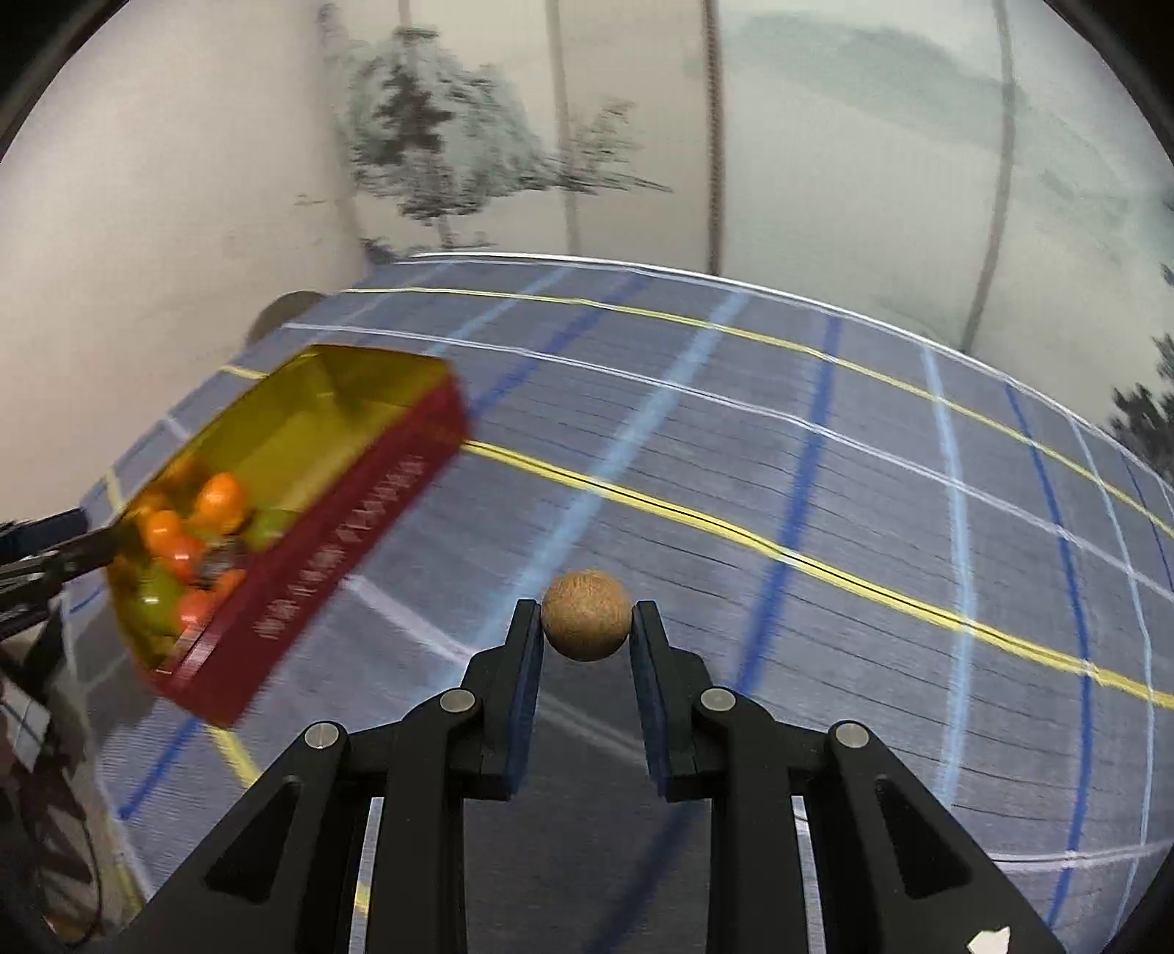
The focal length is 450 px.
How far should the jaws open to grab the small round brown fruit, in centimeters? ~2.3 centimeters
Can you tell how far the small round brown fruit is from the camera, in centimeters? ~10.7 centimeters
